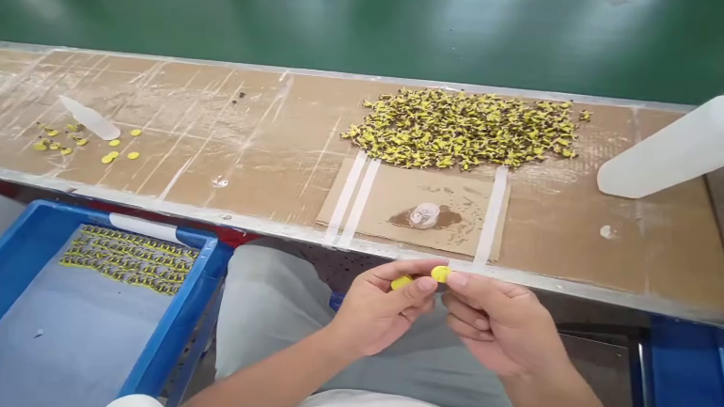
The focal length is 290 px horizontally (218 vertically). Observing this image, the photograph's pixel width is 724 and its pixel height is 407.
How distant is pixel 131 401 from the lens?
0.217 metres

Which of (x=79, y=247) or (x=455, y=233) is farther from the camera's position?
(x=79, y=247)

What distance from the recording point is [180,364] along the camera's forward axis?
0.501 meters

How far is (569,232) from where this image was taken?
415mm

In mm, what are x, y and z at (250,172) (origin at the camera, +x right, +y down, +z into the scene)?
(-177, -65, 456)

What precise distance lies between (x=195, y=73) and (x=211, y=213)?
0.408 m

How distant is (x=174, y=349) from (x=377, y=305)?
475 mm

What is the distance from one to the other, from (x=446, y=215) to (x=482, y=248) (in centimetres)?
7.1

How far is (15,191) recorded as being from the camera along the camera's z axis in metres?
1.317

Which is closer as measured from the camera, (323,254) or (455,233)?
(455,233)

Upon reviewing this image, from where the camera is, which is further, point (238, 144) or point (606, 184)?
point (238, 144)

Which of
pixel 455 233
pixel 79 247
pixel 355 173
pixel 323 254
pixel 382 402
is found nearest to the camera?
pixel 382 402

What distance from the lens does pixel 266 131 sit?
19.92 inches

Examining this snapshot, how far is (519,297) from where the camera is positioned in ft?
0.862

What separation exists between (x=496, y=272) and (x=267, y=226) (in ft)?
1.019

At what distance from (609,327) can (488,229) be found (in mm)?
699

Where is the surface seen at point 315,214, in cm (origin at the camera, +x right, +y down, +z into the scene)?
(-6.8, 2.1, 41.5)

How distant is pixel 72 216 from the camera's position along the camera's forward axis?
0.602m

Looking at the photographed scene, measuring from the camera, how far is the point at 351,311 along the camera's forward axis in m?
0.260

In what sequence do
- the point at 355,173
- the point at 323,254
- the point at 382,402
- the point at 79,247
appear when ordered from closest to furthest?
the point at 382,402 → the point at 355,173 → the point at 79,247 → the point at 323,254

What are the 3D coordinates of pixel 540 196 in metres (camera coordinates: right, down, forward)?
(0.244, -0.011, 0.445)

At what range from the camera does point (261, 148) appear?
18.98 inches

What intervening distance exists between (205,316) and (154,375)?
0.143 meters
